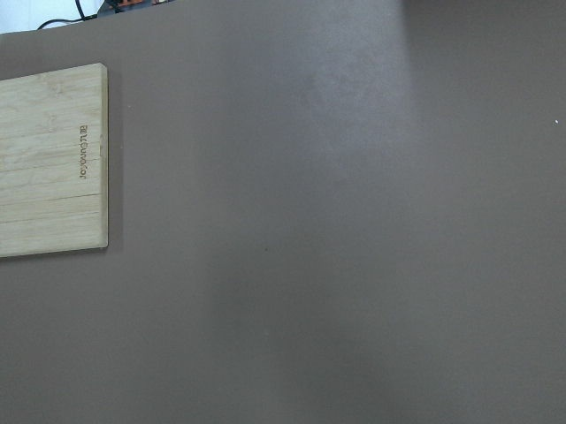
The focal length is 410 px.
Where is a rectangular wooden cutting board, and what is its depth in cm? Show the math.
Position in the image: (54, 112)
Edge pixels: (53, 71), (53, 251)
Size in the image = 251 - 71 = 180 px
Actual size ≈ 23.9 cm
Distance from the camera = focal length × actual size / size in the image = 410 × 23.9 / 180 = 54.4 cm
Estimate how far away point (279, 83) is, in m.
0.503
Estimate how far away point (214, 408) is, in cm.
45.4
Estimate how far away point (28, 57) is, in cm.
57.4
